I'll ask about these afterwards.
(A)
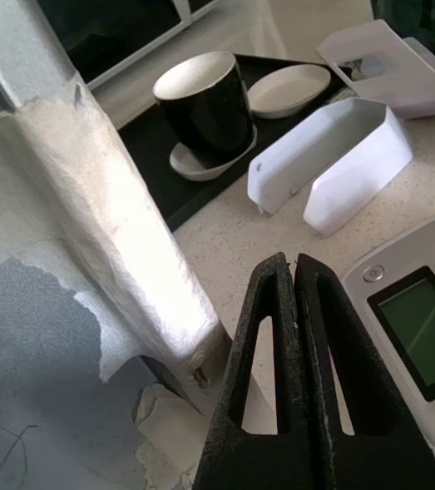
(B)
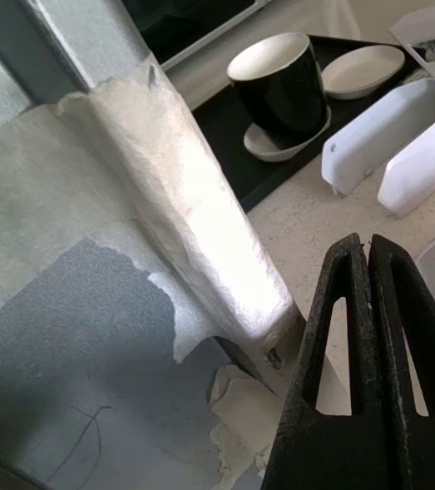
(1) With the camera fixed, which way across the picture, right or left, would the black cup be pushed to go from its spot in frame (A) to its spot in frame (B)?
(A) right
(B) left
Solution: (A)
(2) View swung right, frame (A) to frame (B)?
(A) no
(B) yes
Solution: (A)
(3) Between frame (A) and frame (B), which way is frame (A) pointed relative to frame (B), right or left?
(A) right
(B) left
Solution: (A)
